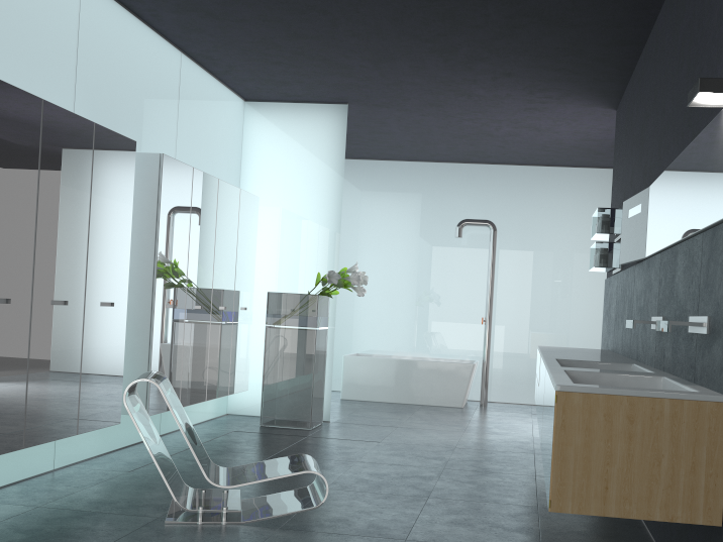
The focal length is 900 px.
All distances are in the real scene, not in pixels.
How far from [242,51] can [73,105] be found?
2320 mm

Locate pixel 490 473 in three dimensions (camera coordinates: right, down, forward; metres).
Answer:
(1.11, 1.76, 7.64)

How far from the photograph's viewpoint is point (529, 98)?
9876 mm

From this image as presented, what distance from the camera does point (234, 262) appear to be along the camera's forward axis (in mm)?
9610

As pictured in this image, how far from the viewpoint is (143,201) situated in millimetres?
7683

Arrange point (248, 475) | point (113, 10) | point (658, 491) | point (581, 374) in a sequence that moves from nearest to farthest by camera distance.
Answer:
point (658, 491) → point (581, 374) → point (248, 475) → point (113, 10)

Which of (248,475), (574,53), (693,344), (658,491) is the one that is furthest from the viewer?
(574,53)

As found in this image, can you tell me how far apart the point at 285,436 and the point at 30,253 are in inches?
164

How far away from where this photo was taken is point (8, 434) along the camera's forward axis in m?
5.56

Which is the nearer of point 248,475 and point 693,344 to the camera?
point 693,344

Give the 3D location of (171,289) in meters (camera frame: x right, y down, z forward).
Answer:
(-1.66, 0.16, 7.95)

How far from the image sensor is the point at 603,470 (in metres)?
3.79

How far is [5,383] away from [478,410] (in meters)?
8.28

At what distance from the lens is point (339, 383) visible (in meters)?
14.5

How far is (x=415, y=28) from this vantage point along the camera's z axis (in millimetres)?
7762

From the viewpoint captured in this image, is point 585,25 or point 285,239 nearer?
point 585,25

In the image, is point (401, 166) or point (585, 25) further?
point (401, 166)

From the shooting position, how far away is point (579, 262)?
13.9 metres

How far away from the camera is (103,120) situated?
747cm

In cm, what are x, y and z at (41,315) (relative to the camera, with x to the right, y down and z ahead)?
(-206, 29, 589)

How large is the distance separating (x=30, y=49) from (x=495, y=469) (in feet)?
16.4

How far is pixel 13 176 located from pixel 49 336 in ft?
3.63

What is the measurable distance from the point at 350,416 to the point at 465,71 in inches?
181
